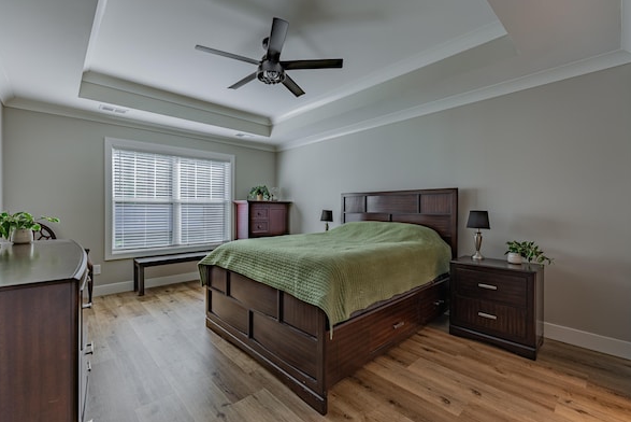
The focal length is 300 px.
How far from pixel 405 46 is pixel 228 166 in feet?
12.4

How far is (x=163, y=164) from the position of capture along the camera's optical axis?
487cm

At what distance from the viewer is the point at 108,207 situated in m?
4.28

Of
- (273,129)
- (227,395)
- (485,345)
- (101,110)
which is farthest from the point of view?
(273,129)

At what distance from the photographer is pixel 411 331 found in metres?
2.98

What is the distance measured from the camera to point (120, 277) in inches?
173

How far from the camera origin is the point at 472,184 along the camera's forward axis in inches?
140

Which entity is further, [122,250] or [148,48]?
[122,250]

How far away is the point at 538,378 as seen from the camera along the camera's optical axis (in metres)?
2.31

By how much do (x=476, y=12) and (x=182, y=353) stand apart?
148 inches

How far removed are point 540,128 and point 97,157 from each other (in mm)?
5499

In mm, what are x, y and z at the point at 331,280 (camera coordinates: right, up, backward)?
(105, -464, -2011)

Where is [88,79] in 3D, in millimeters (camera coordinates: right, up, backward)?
(-2669, 1547, -3433)

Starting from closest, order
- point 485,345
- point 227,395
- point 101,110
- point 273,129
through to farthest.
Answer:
point 227,395
point 485,345
point 101,110
point 273,129

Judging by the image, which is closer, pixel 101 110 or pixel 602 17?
pixel 602 17

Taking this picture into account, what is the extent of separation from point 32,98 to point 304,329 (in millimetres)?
4252

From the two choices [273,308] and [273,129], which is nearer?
[273,308]

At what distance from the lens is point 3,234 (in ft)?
6.61

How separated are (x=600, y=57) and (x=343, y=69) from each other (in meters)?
2.30

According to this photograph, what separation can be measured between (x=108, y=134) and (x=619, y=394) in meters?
6.02

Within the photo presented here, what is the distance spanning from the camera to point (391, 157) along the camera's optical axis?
4.34 meters

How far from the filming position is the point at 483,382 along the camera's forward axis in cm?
224

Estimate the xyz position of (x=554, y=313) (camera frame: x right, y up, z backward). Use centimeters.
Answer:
(232, -100, -300)
